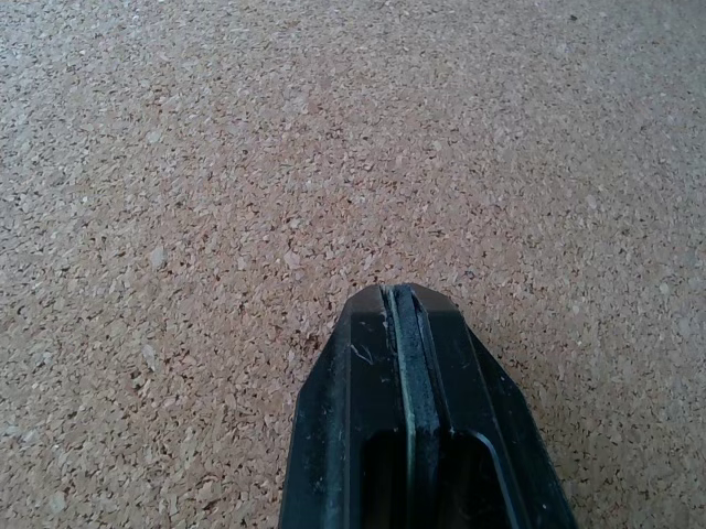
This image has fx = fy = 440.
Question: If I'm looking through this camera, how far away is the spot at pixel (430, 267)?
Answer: roughly 4.4 inches

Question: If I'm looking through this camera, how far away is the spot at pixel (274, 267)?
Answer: roughly 4.3 inches

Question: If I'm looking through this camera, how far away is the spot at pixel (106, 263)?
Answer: roughly 4.2 inches

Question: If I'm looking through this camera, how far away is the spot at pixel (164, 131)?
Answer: roughly 4.9 inches

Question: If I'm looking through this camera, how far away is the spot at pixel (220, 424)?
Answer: roughly 3.6 inches

